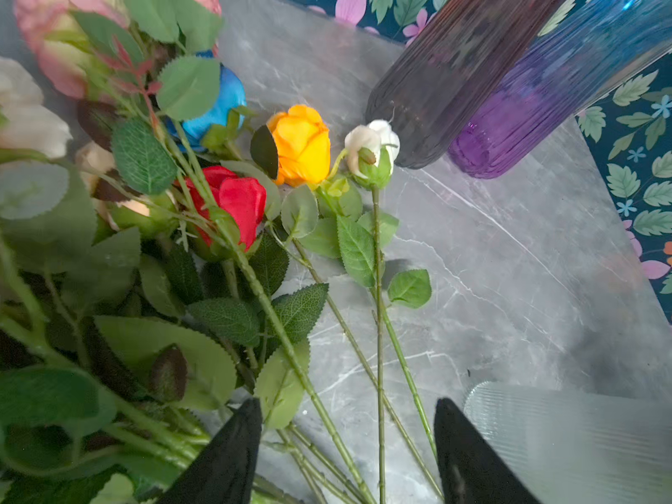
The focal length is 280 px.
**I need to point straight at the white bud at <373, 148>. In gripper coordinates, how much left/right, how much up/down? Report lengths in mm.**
right by 22, up by 57

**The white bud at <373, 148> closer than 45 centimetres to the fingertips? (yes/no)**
Yes

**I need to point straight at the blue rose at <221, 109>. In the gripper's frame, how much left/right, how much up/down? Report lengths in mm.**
left by 86, up by 85

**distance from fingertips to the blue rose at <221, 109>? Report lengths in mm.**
195

